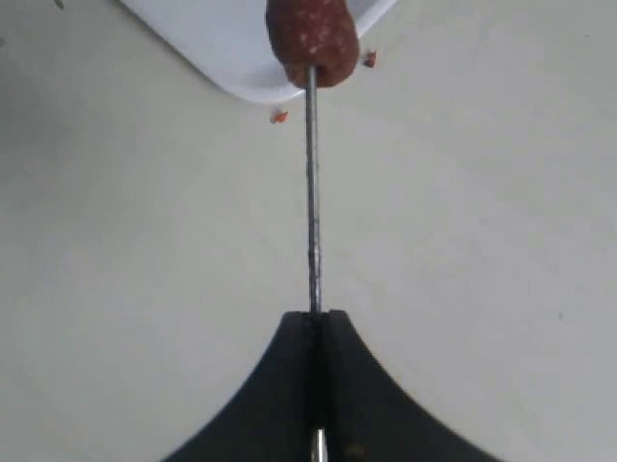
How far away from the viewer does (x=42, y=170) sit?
0.214 m

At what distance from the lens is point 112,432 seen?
19.9 cm

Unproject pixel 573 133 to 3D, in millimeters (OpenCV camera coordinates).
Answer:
(121, -45, 222)

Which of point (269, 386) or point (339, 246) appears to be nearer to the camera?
point (269, 386)

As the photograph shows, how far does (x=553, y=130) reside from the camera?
0.728ft

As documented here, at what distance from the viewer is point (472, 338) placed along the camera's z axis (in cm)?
20.8

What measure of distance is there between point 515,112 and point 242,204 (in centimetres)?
13.2

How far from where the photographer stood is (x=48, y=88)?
22.0 cm

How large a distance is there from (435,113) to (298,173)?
2.73 inches

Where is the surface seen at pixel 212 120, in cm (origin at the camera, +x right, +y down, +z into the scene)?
(-4.4, -5.1, 21.9)

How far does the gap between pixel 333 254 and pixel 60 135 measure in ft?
0.440

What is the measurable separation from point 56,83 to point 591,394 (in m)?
0.271

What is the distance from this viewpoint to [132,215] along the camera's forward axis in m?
0.212

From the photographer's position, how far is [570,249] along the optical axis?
21.4 cm

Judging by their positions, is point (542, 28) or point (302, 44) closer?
point (302, 44)

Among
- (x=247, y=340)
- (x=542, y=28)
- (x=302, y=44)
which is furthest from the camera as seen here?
(x=542, y=28)

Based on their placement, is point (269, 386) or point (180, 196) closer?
point (269, 386)

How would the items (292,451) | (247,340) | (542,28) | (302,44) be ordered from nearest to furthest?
1. (292,451)
2. (302,44)
3. (247,340)
4. (542,28)

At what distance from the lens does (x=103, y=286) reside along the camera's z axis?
0.207 m

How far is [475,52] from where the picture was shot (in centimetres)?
22.7

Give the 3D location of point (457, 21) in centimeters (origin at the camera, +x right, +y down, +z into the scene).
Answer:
(7.1, -10.0, 22.9)

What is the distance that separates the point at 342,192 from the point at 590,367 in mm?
128

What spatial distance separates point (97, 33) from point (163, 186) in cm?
8.1
